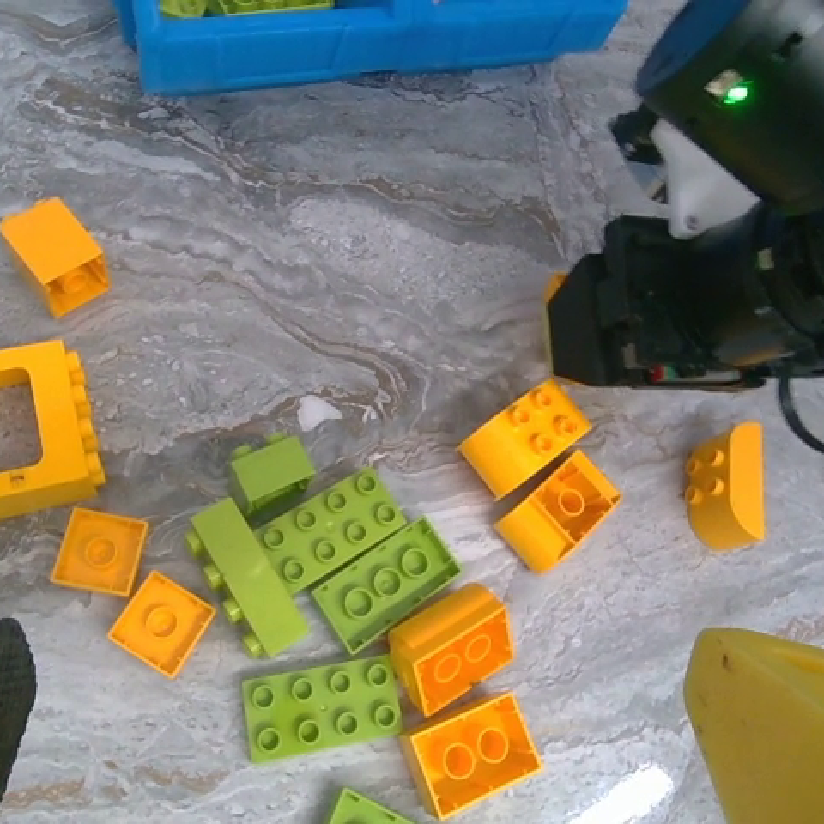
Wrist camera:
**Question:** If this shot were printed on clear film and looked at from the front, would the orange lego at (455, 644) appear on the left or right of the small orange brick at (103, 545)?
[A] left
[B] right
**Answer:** [B] right

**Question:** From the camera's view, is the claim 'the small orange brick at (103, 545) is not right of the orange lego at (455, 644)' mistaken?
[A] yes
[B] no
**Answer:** [B] no

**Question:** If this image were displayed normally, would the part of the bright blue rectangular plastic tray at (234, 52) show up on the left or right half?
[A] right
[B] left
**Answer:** [B] left

